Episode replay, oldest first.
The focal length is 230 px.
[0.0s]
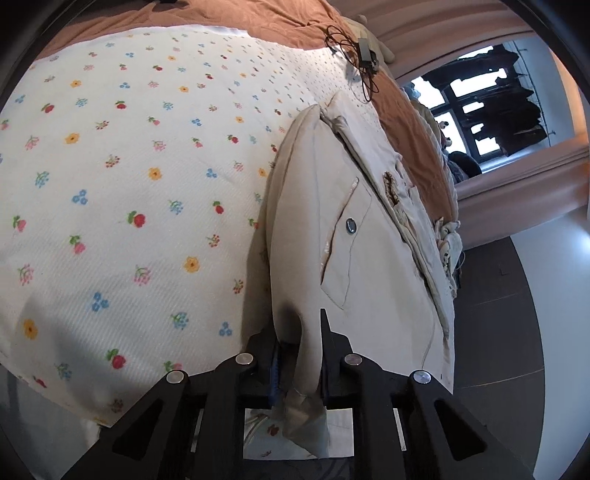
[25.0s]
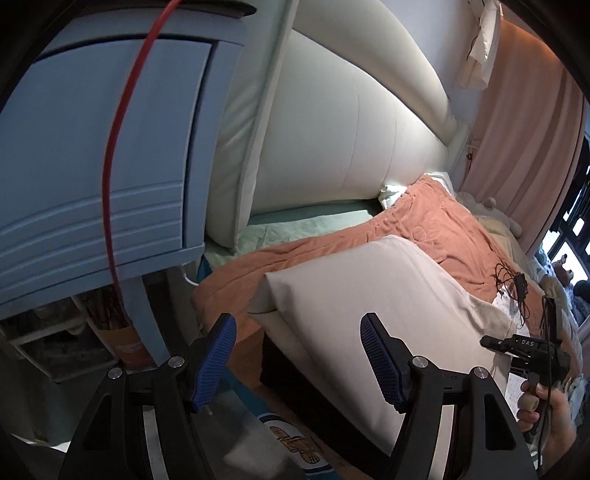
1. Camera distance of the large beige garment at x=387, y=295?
About 24.5 centimeters
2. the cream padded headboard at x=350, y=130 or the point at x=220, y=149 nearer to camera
The point at x=220, y=149
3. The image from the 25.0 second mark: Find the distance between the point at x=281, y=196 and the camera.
About 44.4 centimeters
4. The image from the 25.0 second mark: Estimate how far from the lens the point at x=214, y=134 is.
About 11.2 centimeters
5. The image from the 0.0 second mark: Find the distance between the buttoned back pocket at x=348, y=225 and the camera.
About 20.6 centimeters
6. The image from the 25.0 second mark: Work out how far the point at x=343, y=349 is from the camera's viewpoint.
About 15.9 centimeters
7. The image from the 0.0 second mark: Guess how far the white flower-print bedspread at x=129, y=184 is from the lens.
About 7.6 centimeters
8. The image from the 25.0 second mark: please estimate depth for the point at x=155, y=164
About 10.0 centimeters
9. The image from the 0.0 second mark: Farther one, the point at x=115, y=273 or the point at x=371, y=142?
The point at x=371, y=142
